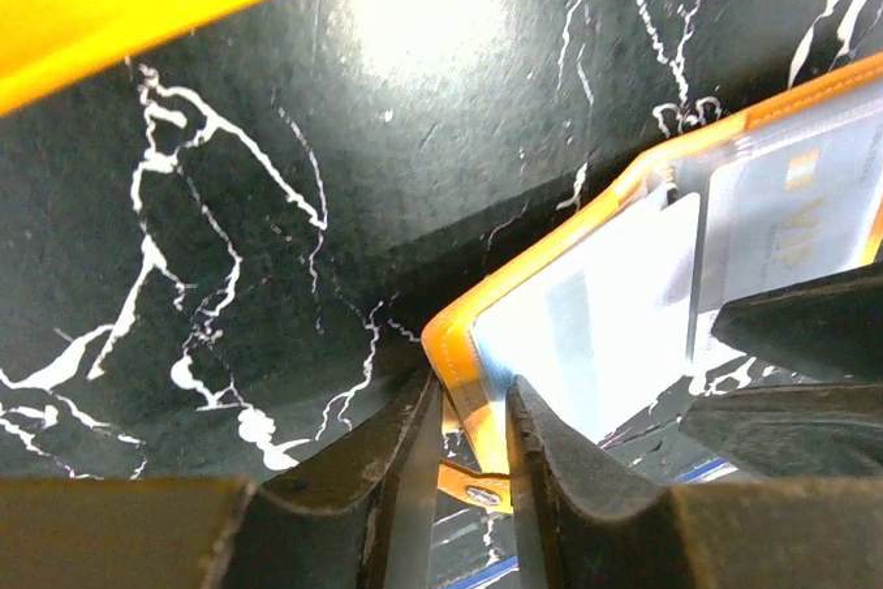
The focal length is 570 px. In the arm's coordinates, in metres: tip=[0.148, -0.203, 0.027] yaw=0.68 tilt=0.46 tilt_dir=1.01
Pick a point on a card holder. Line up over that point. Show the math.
Card holder: pixel (791, 170)
Spot straight below the gripper: (470, 378)
Error right in the picture ≈ 0.095 m
Error up in the picture ≈ 0.041 m
Picture right, in the arm's axes = (cos(yaw), sin(yaw)) = (cos(0.68), sin(0.68)) = (0.778, 0.629)
Picture up, in the arm's axes = (-sin(yaw), cos(yaw)) = (-0.629, 0.778)
Move = error right · picture right + error up · picture up = 0.095 · (0.778, 0.629) + 0.041 · (-0.629, 0.778) = (0.048, 0.092) m
New position = tip + move = (0.148, -0.203) + (0.048, 0.092) = (0.196, -0.111) m
Distance to move = √(0.048² + 0.092²) = 0.104 m
Lined up before moving (within 0.02 m)? 0.104 ≥ 0.02, so no
